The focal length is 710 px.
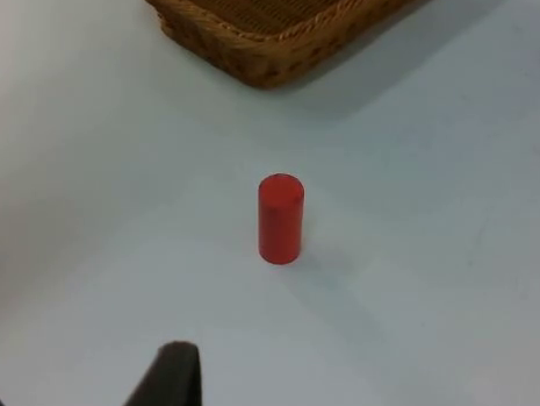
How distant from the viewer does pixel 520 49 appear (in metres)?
0.634

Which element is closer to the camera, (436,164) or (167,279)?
(167,279)

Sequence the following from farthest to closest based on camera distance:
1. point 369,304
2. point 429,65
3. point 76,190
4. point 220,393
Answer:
1. point 429,65
2. point 76,190
3. point 369,304
4. point 220,393

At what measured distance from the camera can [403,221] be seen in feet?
1.656

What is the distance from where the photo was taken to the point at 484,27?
0.656m

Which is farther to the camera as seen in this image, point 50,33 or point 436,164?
point 50,33

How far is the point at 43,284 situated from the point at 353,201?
0.224 m

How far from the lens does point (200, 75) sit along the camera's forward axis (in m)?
0.611

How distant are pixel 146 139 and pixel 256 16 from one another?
178 mm

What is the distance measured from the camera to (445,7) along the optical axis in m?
0.676

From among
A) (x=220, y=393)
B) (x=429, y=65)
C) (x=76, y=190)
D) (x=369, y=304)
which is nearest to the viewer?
(x=220, y=393)

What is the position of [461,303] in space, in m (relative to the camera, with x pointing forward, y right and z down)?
(0.461, 0.122, 0.064)

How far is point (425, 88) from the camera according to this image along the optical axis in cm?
59.9

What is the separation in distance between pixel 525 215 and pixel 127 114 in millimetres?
314

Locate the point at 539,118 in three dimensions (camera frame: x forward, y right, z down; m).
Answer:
(0.576, 0.212, -0.067)

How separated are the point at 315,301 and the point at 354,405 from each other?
73 mm

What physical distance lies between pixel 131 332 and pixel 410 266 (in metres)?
0.188

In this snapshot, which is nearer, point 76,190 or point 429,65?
point 76,190

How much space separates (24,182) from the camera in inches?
20.74

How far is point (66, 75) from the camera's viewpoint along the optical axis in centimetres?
61.0

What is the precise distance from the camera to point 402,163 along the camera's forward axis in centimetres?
54.2

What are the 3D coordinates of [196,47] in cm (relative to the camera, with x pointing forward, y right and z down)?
(60.9, -6.3, -13.5)
